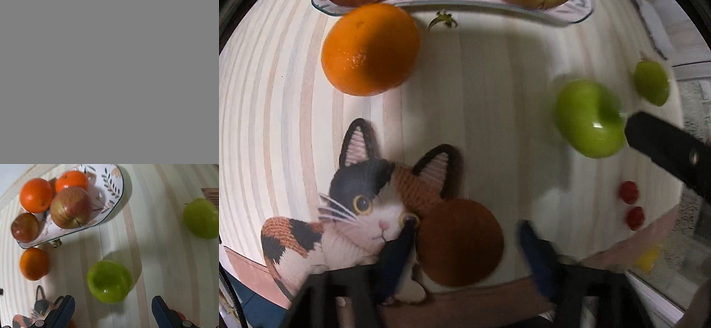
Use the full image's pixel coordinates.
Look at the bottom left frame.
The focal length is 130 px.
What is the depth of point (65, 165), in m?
0.252
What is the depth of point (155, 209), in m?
0.183
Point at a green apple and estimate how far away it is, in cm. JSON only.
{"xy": [109, 281], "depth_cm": 14.7}
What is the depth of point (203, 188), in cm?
15.8
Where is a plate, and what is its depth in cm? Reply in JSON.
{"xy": [113, 184], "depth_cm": 19.1}
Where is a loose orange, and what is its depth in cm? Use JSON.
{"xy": [34, 263], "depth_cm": 19.6}
